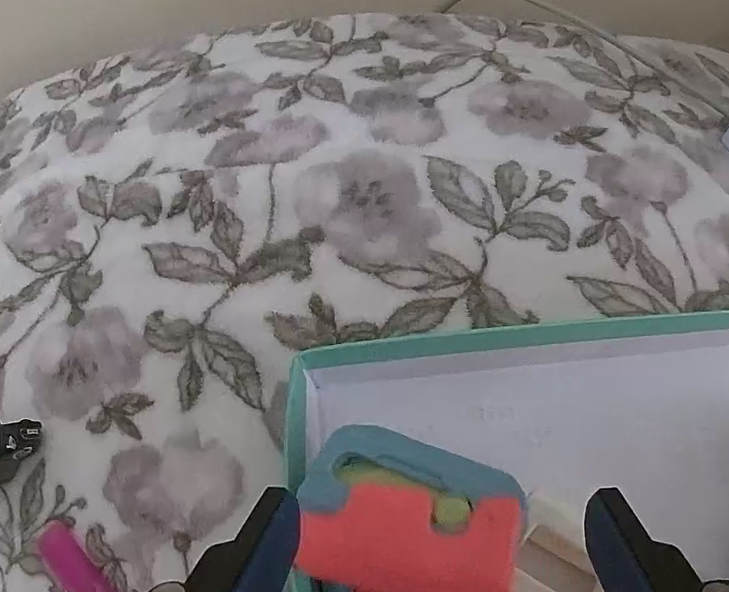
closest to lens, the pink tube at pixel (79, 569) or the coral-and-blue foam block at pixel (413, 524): the coral-and-blue foam block
